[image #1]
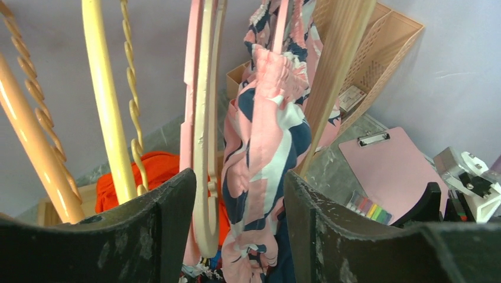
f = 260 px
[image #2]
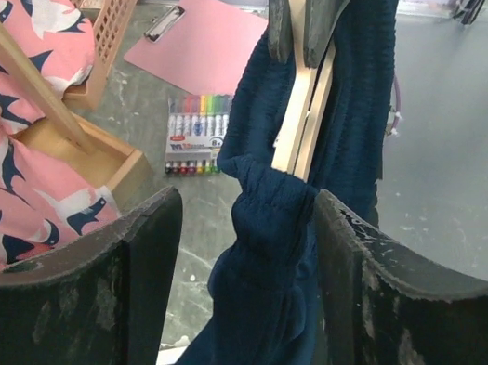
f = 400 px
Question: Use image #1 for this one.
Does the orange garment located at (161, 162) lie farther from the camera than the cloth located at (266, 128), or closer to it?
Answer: Farther.

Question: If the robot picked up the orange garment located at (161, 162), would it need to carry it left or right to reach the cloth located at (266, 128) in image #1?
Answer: Right.

